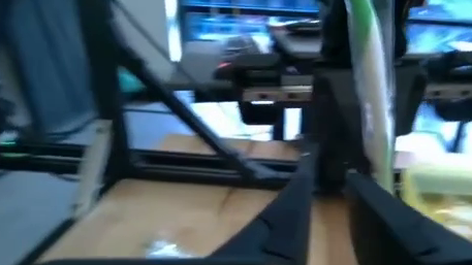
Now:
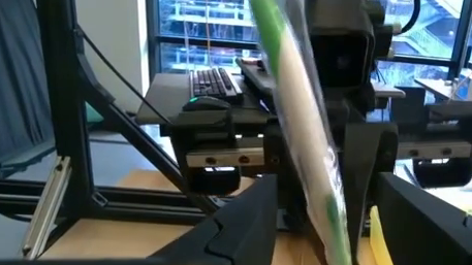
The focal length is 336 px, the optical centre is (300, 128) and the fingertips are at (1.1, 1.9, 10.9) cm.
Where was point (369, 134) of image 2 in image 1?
[406, 80]
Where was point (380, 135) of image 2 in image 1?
[413, 78]
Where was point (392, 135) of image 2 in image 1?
[423, 79]
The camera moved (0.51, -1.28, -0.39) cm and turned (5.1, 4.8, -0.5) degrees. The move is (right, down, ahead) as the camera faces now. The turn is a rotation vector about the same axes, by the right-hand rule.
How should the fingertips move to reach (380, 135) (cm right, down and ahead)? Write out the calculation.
Match in image 1: (413, 78)
Lens distortion: small
Corrected for the turn = (413, 78) rotated by (-5.1, -4.8, 0.5) degrees = (382, 110)
Disparity in y = 110 - 135 = -25 px
Pixels from centre = 110 - 128 = -18 px
Depth = (focal length * move down - pixels from centre * move ahead) / disparity = (336 * (-1.28) - (-18) * (-0.39)) / (-25) = (-430.08 - 7.02) / (-25) = -437.1 / (-25) = 17.5 cm
Right of the camera = (x - centre x) * depth / focal length = (380 - 300) * 17.5 / 336 = 4.2 cm
Down from the camera = (y - centre y) * depth / focal length = (135 - 128) * 17.5 / 336 = 0.4 cm
Offset = (right, down, depth) - fingertips = (4.2, 0.4, 17.5) - (1.1, 1.9, 10.9) = (3.1, -1.5, 6.6) cm
Between the fingers? no
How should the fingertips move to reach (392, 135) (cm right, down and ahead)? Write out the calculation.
Match in image 1: (423, 79)
Lens distortion: small
Corrected for the turn = (423, 79) rotated by (-5.1, -4.8, 0.5) degrees = (391, 111)
Disparity in y = 111 - 135 = -24 px
Pixels from centre = 111 - 128 = -17 px
Depth = (focal length * move down - pixels from centre * move ahead) / disparity = (336 * (-1.28) - (-17) * (-0.39)) / (-24) = (-430.08 - 6.63) / (-24) = -436.71 / (-24) = 18.2 cm
Right of the camera = (x - centre x) * depth / focal length = (392 - 300) * 18.2 / 336 = 5.0 cm
Down from the camera = (y - centre y) * depth / focal length = (135 - 128) * 18.2 / 336 = 0.4 cm
Offset = (right, down, depth) - fingertips = (5.0, 0.4, 18.2) - (1.1, 1.9, 10.9) = (3.9, -1.5, 7.3) cm
Between the fingers? no
